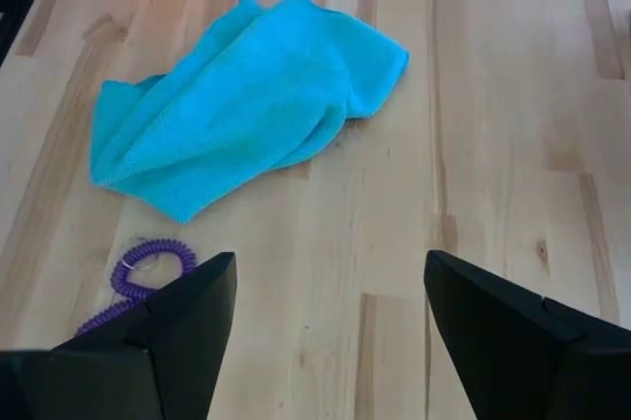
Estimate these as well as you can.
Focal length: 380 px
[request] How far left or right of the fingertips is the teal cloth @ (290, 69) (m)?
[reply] About 0.020 m to the left, I think.
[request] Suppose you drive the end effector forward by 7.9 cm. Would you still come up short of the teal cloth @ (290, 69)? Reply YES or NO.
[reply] YES
